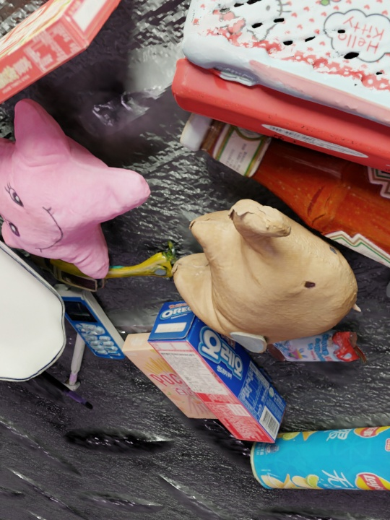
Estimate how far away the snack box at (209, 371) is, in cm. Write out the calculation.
Edges: (160, 310), (277, 433)
Actual size across the line of sight ≈ 18.9 cm
Apparent size = √((277 - 160)² + (433 - 310)²) = 170 px
Focal length ≈ 660 px
Distance = focal length · actual size / apparent size = 660 · 18.9 / 170 = 73.4 cm
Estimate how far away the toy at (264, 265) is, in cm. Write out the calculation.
Edges: (189, 224), (338, 322)
Actual size across the line of sight ≈ 13.9 cm
Apparent size = √((338 - 189)² + (322 - 224)²) = 178 px
Distance = focal length · actual size / apparent size = 660 · 13.9 / 178 = 51.5 cm
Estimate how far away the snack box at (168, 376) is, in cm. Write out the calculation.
Edges: (129, 333), (197, 418)
Actual size across the line of sight ≈ 13.2 cm
Apparent size = √((197 - 129)² + (418 - 333)²) = 109 px
Distance = focal length · actual size / apparent size = 660 · 13.2 / 109 = 79.9 cm
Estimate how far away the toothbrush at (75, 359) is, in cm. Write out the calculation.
Edges: (82, 339), (71, 389)
Actual size across the line of sight ≈ 7.1 cm
Apparent size = √((82 - 71)² + (389 - 339)²) = 51 px
Distance = focal length · actual size / apparent size = 660 · 7.1 / 51 = 91.9 cm
